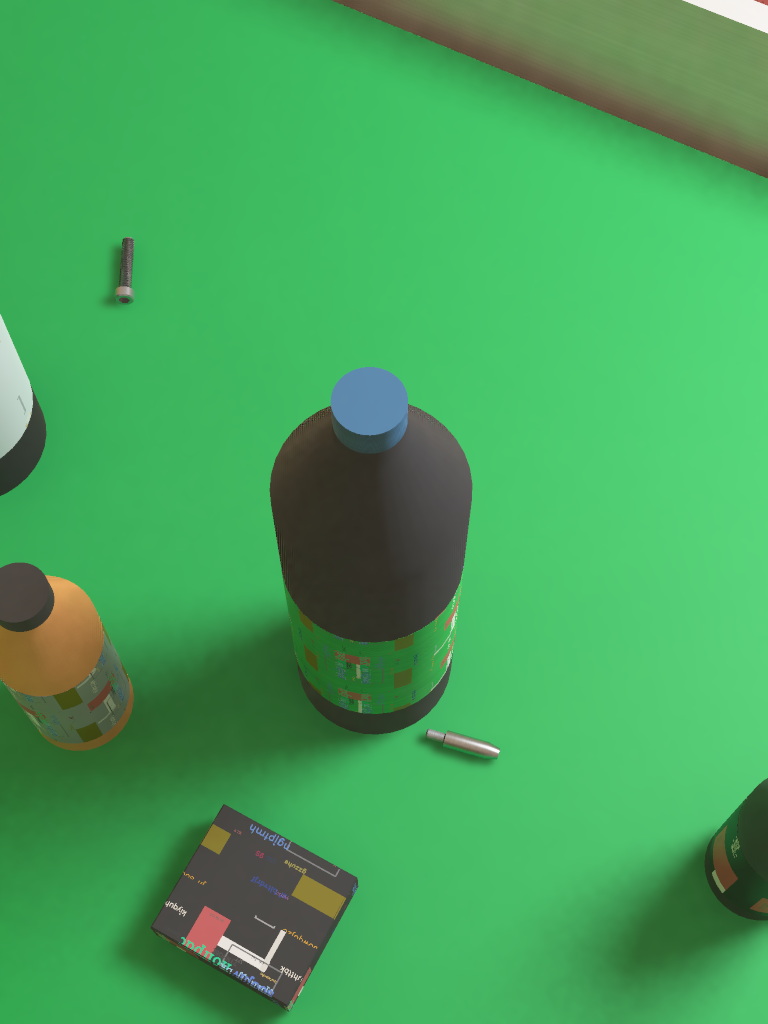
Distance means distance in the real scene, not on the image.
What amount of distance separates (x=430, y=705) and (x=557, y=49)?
0.46 m

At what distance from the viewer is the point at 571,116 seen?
1.04 metres

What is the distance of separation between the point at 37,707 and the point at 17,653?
0.191 feet

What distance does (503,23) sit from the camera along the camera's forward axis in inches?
40.74

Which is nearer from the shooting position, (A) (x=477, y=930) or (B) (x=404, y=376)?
(A) (x=477, y=930)

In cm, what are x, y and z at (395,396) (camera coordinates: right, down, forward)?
(0.4, -4.5, 59.6)

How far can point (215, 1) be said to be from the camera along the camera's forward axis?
3.535ft

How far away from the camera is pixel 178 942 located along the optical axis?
0.79 m

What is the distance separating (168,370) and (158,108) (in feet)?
0.67

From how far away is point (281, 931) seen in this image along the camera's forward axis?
0.79 meters

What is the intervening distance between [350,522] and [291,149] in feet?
1.53

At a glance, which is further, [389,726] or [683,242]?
[683,242]

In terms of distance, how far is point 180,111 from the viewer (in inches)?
40.88

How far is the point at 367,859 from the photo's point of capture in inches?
32.76

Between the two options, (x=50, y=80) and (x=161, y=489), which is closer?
(x=161, y=489)

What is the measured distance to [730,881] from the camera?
787 mm

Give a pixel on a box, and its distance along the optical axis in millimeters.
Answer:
[255,907], 796 millimeters

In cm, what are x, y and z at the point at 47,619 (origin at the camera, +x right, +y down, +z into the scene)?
(-15.9, 5.1, 72.8)
